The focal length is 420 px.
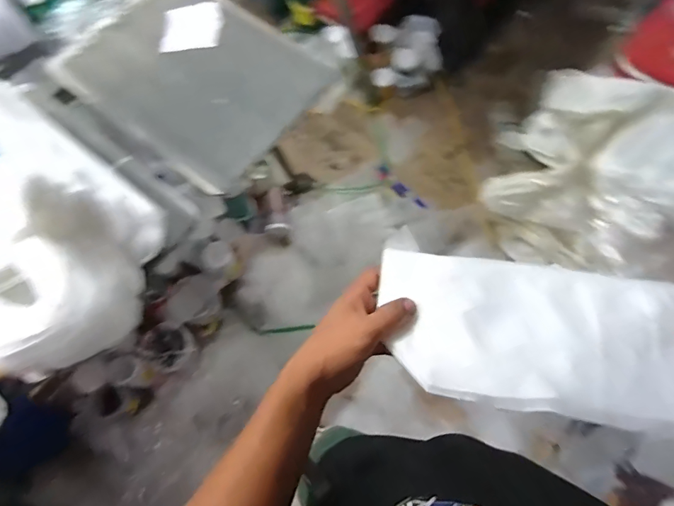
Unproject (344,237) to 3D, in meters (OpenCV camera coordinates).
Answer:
(0.031, -0.063, 1.753)

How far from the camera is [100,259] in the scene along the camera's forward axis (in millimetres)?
613

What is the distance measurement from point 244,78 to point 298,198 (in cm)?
80.8

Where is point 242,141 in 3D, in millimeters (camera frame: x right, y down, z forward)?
(-207, -244, 923)

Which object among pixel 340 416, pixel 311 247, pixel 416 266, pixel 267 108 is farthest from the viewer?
pixel 311 247

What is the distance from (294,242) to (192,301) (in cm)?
44.6

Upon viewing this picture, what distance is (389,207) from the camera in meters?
1.774

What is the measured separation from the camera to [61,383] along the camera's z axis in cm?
147.1

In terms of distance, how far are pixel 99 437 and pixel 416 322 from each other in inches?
53.94

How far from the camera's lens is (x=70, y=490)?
1.431m

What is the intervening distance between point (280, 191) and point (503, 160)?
3.226ft

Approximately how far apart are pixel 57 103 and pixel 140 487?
41.66 inches

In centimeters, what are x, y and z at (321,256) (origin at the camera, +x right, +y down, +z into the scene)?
(-5.6, 1.4, 154.7)

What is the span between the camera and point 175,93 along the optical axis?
0.908 metres

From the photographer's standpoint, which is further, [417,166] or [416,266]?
[417,166]

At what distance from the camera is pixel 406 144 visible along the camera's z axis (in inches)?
71.90

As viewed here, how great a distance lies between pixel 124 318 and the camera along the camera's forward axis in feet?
2.127

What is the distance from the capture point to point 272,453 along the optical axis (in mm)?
363

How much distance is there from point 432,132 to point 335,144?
1.363ft

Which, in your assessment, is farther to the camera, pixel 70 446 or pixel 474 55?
pixel 474 55

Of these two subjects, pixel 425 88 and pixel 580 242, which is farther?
pixel 425 88

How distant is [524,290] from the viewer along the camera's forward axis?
1.356 ft

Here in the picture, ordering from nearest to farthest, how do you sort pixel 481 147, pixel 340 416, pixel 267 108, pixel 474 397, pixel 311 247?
pixel 474 397
pixel 267 108
pixel 340 416
pixel 311 247
pixel 481 147
